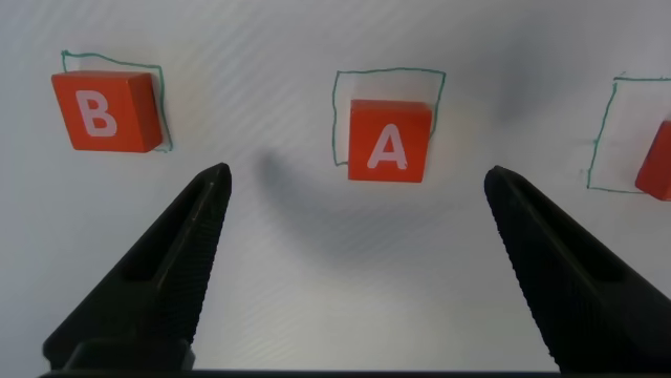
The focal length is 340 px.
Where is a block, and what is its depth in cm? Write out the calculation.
Pixel: (106, 98)
Edge pixels: (106, 71), (106, 150)
Apparent size = 150 - 71 = 79 px
Actual size: about 3.0 cm
Distance from the camera = focal length * actual size / apparent size = 340 * 3.0 / 79 = 12.9 cm
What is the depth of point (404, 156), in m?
0.128
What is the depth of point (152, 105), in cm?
13.6
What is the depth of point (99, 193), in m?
0.159
